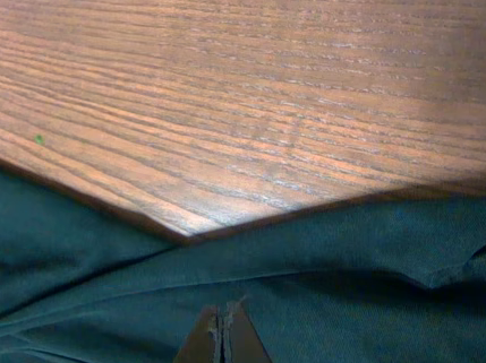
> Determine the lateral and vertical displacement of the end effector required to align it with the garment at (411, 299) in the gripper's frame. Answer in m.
Shift 0.105 m right and 0.066 m down.
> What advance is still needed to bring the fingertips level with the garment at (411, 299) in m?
0.091 m or so.
